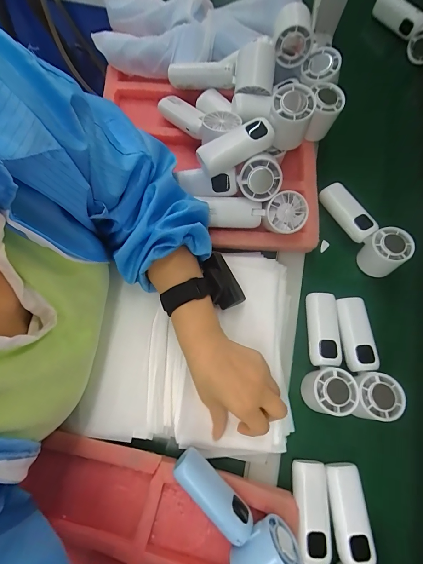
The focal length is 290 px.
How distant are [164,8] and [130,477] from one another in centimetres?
66.9

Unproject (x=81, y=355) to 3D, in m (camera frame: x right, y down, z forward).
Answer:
(-0.131, 0.075, 0.292)

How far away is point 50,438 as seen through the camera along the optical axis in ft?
1.118

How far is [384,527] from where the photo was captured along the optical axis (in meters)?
0.448

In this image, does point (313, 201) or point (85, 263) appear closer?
point (85, 263)

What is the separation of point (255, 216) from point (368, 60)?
1.355 feet

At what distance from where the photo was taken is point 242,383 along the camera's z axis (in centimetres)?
31.1

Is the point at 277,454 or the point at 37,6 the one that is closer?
the point at 277,454

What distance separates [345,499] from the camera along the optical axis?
1.121 ft

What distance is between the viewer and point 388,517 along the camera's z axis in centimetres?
45.4

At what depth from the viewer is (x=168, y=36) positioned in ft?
1.434

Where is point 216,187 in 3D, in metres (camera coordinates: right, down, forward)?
(0.007, -0.127, 0.387)

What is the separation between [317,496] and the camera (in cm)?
34.4

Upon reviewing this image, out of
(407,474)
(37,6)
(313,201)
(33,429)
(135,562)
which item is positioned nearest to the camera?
(33,429)

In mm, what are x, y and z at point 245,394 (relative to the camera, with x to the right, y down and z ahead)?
(37, 120, 308)

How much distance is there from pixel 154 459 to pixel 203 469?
6.5cm

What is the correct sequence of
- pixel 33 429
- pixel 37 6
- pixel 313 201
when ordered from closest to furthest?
pixel 33 429 → pixel 313 201 → pixel 37 6

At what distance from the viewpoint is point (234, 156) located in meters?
0.370

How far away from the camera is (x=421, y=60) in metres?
0.546

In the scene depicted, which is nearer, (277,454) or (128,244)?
(128,244)

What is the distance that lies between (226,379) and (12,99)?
0.950 feet

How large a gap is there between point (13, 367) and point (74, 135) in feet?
0.621

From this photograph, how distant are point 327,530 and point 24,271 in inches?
16.42
